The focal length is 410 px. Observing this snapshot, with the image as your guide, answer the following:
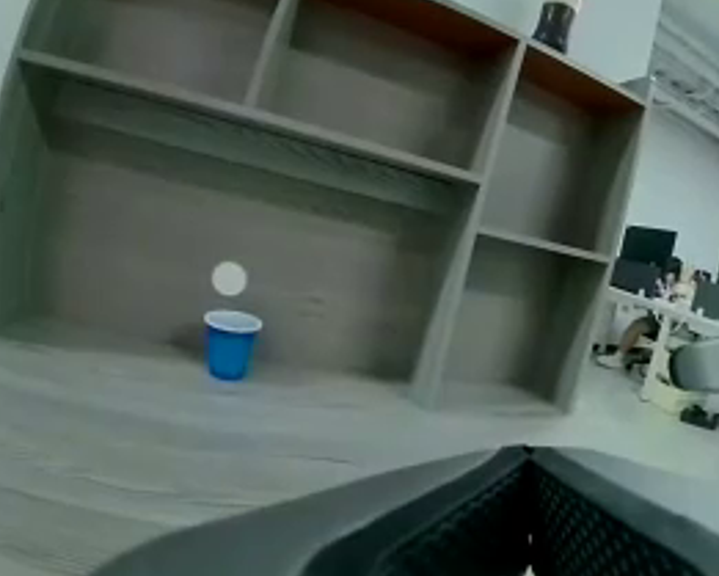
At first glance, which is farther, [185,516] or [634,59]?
[634,59]

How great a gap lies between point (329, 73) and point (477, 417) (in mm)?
564

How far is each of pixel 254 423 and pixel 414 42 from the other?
582 mm

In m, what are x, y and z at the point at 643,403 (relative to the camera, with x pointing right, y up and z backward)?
(1.975, -0.914, -2.497)

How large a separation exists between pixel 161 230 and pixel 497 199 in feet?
1.723

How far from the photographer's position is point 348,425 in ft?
1.767

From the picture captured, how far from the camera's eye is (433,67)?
2.012 feet

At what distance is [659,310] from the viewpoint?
7.469 feet

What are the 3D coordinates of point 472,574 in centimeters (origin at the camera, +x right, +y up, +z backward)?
(2.1, -6.7, -8.5)

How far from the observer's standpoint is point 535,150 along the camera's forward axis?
2.155ft

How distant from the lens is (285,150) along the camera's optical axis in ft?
2.009

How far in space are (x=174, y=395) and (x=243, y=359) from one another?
0.103 meters

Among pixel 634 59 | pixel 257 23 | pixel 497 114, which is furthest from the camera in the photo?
pixel 634 59

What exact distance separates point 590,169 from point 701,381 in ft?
2.098

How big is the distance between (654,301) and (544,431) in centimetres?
256.1

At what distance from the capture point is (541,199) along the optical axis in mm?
678

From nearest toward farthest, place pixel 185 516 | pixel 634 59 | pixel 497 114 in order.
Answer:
pixel 185 516 < pixel 497 114 < pixel 634 59

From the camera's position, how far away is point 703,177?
130.76 inches

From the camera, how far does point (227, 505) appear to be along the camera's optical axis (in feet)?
1.215

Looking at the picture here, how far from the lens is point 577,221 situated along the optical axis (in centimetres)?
68.3

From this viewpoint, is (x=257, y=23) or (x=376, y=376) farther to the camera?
(x=376, y=376)

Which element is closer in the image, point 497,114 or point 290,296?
point 497,114

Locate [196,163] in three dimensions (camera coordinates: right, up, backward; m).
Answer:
(-0.240, 0.171, -0.616)
